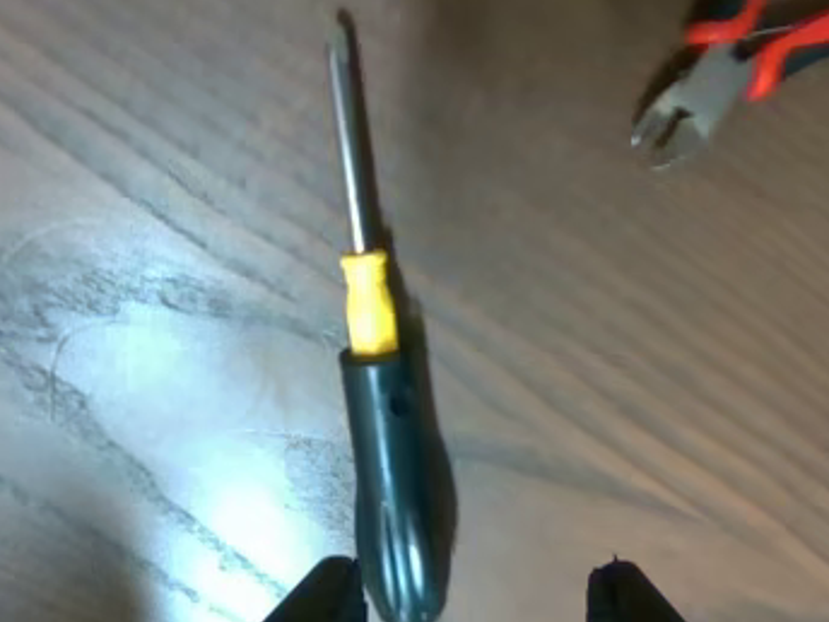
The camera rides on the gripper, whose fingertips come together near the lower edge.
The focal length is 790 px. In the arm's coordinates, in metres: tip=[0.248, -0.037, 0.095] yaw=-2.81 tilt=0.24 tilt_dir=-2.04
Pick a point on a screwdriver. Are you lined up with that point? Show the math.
Screwdriver: pixel (389, 423)
Spot straight below the gripper: (410, 357)
Gap right in the image ≈ -0.006 m
Gap up in the image ≈ -0.014 m
Image right, in the arm's axes = (cos(yaw), sin(yaw)) = (cos(-2.81), sin(-2.81)) = (-0.946, -0.326)
Image up, in the arm's axes = (-sin(yaw), cos(yaw)) = (0.326, -0.946)
Move = gap right × image right + gap up × image up = -0.006 × (-0.946, -0.326) + (-0.014) × (0.326, -0.946) = (0.001, 0.015) m
Goal = tip + move = (0.248, -0.037) + (0.001, 0.015) = (0.249, -0.022) m
Length of the move = √(0.001² + 0.015²) = 0.015 m
Lined up (within 0.02 m)? 0.015 < 0.02, so yes
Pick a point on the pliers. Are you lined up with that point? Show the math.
Pliers: pixel (736, 59)
Spot straight below the gripper: (410, 357)
Gap right in the image ≈ 0.075 m
Gap up in the image ≈ 0.067 m
Image right, in the arm's axes = (cos(yaw), sin(yaw)) = (cos(-2.81), sin(-2.81)) = (-0.946, -0.326)
Image up, in the arm's axes = (-sin(yaw), cos(yaw)) = (0.326, -0.946)
Move = gap right × image right + gap up × image up = 0.075 × (-0.946, -0.326) + 0.067 × (0.326, -0.946) = (-0.049, -0.088) m
Goal = tip + move = (0.248, -0.037) + (-0.049, -0.088) = (0.199, -0.125) m
Length of the move = √((-0.049)² + (-0.088)²) = 0.101 m
Lined up (within 0.02 m)? 0.101 ≥ 0.02, so no
